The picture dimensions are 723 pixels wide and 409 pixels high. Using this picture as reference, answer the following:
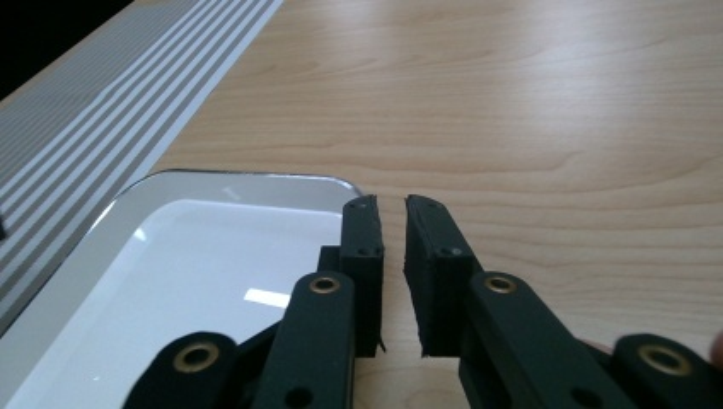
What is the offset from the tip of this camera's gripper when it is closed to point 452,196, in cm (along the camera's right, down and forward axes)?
(3.7, -1.0, 7.2)

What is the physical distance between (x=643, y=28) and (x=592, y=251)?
0.554ft

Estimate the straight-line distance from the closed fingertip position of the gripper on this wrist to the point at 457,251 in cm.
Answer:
3.8

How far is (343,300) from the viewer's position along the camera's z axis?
0.065 metres

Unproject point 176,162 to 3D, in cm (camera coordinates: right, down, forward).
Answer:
(-13.3, -3.0, 26.6)

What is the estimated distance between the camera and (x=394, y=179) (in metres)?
0.201

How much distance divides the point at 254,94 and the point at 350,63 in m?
0.080

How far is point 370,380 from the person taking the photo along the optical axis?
0.461 feet

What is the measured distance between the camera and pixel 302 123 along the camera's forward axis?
256mm

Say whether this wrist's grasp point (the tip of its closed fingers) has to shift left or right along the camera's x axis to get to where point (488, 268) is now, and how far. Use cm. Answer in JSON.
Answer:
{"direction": "right", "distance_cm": 4.5}

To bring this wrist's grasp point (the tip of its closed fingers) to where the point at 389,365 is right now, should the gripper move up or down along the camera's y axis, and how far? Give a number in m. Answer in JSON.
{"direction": "down", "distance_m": 0.056}

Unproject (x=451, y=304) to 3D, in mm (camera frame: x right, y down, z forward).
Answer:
(19, 21, 76)

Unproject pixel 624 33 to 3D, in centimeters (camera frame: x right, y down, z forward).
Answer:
(16.4, -10.6, 22.8)

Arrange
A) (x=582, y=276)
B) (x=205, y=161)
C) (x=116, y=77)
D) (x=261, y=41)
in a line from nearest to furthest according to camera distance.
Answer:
(x=582, y=276) < (x=205, y=161) < (x=261, y=41) < (x=116, y=77)

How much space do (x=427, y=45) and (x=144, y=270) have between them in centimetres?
24.1

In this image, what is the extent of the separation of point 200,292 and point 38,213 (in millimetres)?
184

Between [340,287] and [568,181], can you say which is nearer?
[340,287]

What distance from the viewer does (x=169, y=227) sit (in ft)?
0.702

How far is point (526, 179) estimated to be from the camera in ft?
0.589

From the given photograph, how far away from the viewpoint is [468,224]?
0.172m

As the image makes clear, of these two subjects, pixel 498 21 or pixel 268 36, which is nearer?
pixel 498 21

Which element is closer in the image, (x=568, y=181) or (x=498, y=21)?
(x=568, y=181)

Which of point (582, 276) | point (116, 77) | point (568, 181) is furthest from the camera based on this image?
point (116, 77)

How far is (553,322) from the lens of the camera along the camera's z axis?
0.060 metres

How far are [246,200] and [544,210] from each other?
0.155 m

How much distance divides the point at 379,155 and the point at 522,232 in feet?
0.296

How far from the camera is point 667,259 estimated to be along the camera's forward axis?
0.460ft
